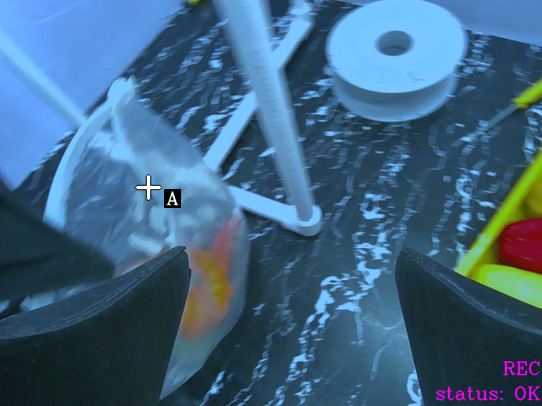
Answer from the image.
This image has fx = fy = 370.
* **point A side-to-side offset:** left by 4.2 inches
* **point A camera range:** 10.7 inches
